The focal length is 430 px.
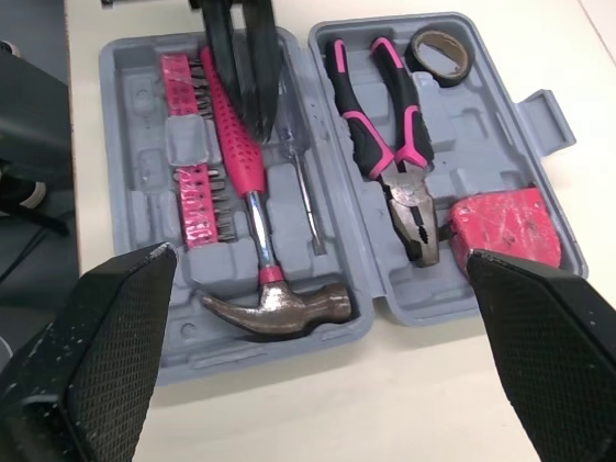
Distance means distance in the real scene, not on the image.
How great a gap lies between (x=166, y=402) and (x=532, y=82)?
1.076 ft

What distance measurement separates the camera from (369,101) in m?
0.272

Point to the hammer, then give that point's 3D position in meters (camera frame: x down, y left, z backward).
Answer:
[259,248], at (0.009, 0.026, -0.223)

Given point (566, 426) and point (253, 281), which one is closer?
point (566, 426)

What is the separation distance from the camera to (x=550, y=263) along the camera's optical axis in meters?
0.240

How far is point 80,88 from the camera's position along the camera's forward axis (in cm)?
26.0

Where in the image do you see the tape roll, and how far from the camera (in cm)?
(435, 52), 29.6 cm

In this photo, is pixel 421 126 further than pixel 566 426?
Yes

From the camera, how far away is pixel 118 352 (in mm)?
67

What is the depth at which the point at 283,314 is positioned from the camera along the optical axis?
0.692 feet

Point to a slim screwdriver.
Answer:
[309, 205]

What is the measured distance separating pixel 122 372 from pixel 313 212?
17.5 centimetres

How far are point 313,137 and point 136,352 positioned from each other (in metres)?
0.188

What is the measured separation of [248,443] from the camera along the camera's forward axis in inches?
8.12

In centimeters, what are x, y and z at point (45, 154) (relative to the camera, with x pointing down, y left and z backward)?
(-7.2, 24.6, -38.7)

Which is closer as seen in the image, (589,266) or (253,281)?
(253,281)

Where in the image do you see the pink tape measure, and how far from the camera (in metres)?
[505,231], 0.246 metres

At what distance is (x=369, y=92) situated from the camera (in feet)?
0.902

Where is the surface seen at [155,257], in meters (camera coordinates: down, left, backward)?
(0.005, 0.032, -0.087)

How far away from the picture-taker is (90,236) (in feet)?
0.748

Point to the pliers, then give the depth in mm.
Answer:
(411, 202), 247 mm

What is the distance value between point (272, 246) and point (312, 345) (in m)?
0.055
